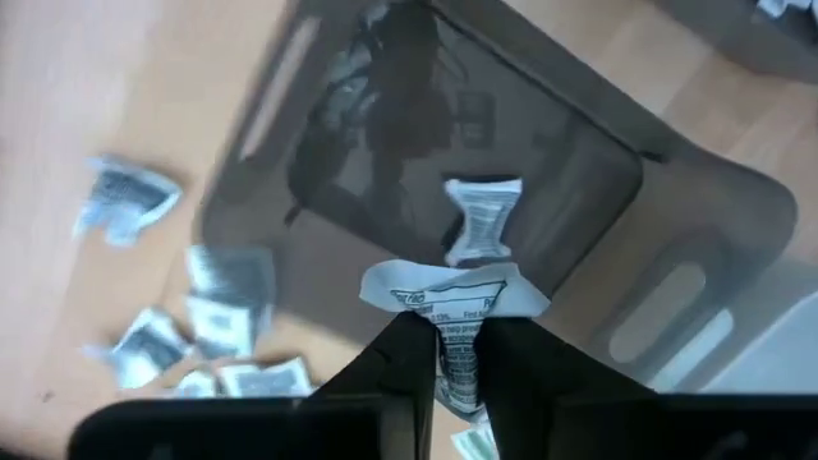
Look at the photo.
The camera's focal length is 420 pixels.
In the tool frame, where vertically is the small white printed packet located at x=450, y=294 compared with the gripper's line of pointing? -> The small white printed packet located at x=450, y=294 is 1.2 centimeters up.
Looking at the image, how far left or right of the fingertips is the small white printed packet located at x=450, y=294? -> About 0.2 centimeters to the left.
